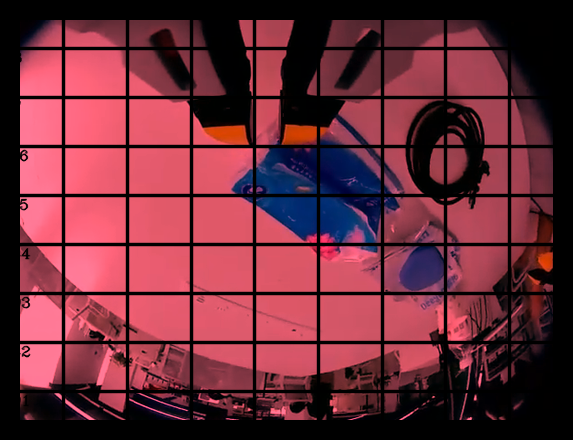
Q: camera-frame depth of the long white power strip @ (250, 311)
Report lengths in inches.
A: around 13 in
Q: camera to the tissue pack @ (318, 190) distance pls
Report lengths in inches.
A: around 6 in
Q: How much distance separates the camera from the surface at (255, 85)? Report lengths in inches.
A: around 5 in
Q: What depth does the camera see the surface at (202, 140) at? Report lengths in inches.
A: around 6 in
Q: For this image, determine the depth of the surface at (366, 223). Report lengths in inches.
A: around 6 in
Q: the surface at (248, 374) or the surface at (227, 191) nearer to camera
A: the surface at (227, 191)
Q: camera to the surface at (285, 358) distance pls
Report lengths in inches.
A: around 22 in
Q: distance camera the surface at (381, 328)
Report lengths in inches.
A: around 15 in
